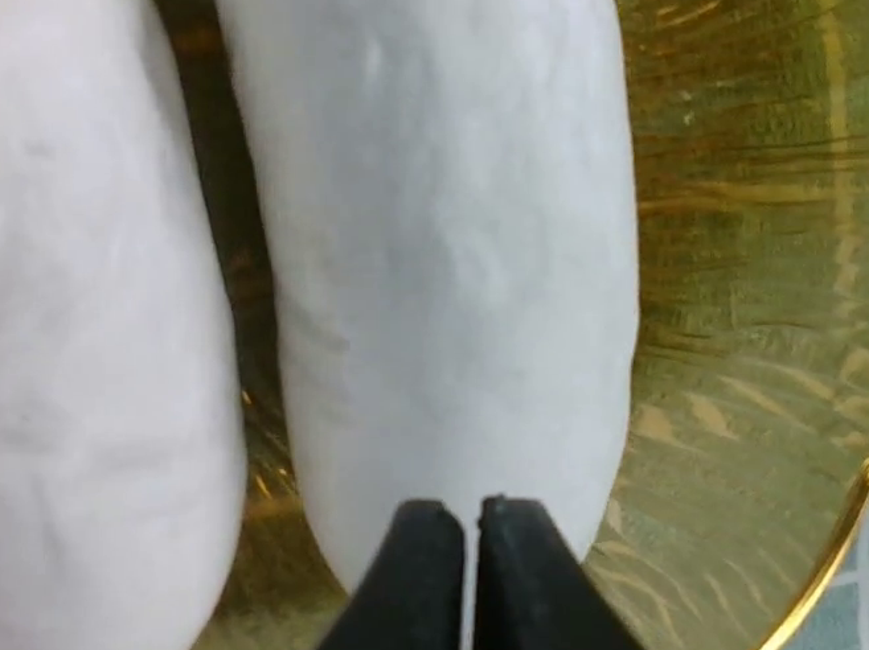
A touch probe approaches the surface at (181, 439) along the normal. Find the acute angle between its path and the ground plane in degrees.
48

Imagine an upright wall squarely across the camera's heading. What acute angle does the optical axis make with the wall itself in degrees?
20

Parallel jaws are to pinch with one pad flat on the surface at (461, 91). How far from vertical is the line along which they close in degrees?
9

